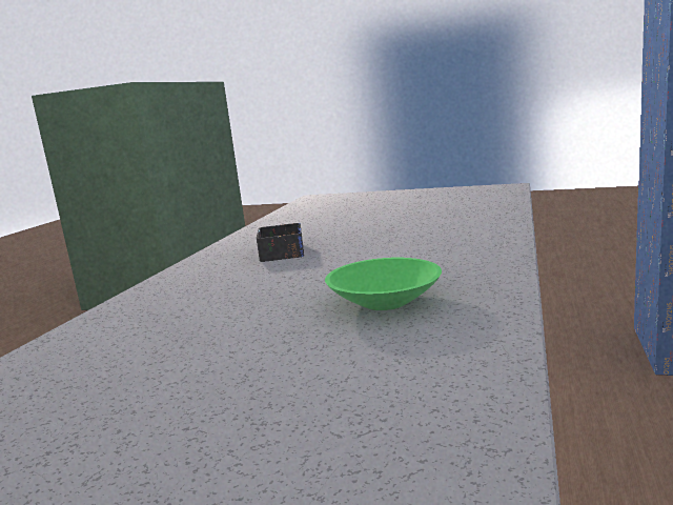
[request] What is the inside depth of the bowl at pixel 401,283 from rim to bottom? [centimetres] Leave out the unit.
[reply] 3
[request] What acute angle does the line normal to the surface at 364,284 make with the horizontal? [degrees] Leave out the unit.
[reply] 54
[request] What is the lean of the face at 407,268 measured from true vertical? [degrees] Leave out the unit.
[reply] 45
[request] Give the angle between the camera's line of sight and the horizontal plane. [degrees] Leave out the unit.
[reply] 15
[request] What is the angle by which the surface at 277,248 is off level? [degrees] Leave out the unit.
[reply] 90
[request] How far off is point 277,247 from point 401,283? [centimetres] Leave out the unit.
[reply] 24
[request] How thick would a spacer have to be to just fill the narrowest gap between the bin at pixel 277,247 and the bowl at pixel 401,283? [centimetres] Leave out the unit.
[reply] 18
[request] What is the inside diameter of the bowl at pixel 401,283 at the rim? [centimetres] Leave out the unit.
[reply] 11
